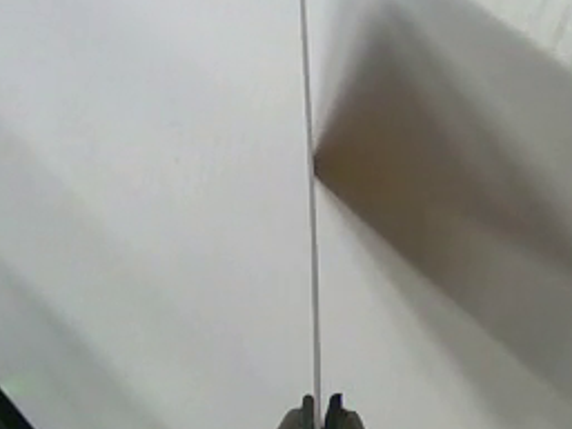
- the point at 74,43 depth from viewpoint: 0.268 m
- the point at 254,290 depth estimate: 0.242 m
- the point at 526,41 distance from lens: 0.153 m
- straight-line distance the point at 254,290 to the point at 279,383: 0.029 m
